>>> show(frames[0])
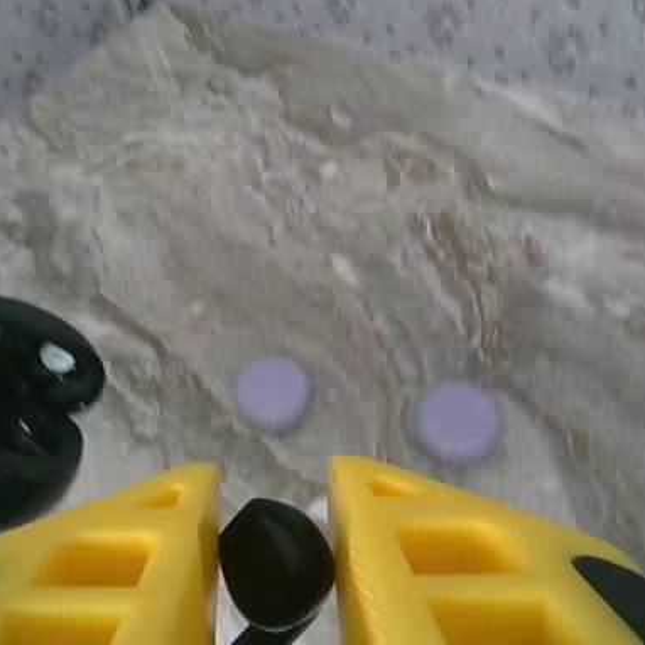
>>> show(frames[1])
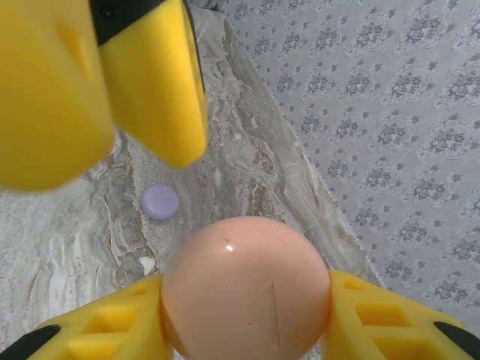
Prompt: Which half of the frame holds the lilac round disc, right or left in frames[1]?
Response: left

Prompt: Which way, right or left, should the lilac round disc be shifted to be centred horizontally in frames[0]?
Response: left

